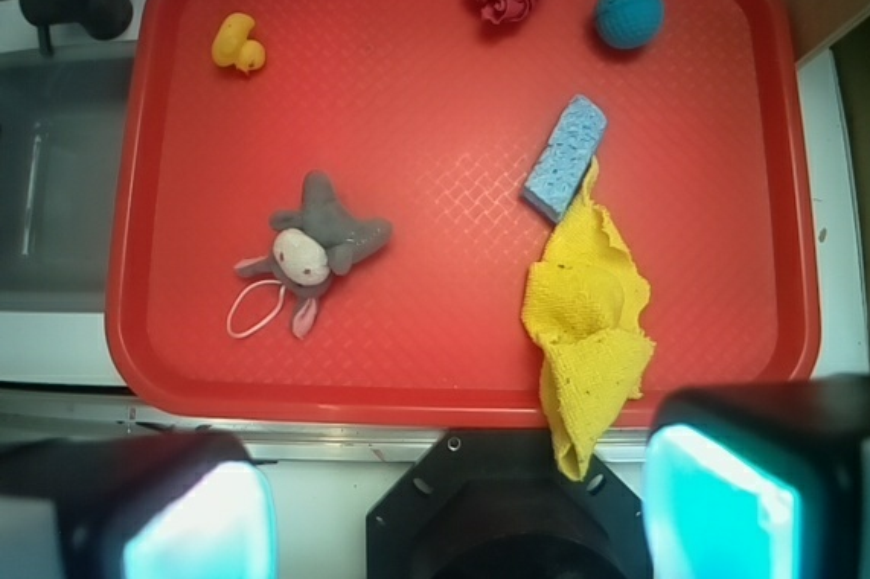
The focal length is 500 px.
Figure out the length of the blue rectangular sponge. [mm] 71 mm
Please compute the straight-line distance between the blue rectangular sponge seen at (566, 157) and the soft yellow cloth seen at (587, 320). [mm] 94 mm
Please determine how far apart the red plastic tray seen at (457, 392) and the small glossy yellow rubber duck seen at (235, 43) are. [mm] 246 mm
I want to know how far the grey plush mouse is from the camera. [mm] 277 mm
